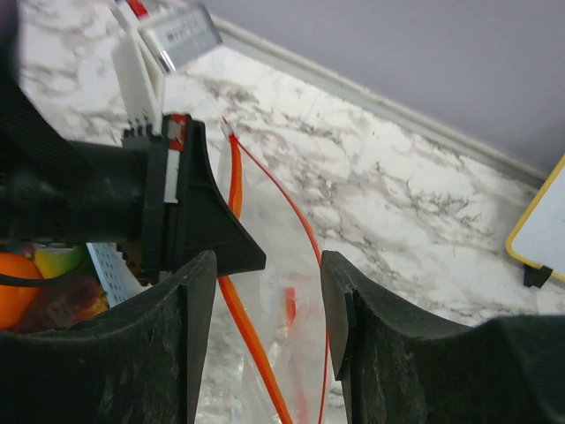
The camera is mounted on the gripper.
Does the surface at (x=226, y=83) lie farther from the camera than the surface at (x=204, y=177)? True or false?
true

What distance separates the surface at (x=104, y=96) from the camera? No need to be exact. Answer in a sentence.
The depth is 0.53 meters.

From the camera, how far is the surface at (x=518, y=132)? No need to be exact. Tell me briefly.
0.50 meters from the camera.

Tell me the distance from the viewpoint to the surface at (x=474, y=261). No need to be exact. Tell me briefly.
About 0.49 meters.

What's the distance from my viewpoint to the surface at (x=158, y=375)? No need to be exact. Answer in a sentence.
It's roughly 0.08 meters from the lens.

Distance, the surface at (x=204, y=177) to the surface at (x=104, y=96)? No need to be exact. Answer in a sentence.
That's roughly 0.41 meters.

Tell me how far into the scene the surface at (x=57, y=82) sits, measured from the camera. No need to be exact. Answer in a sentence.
Its depth is about 0.53 meters.

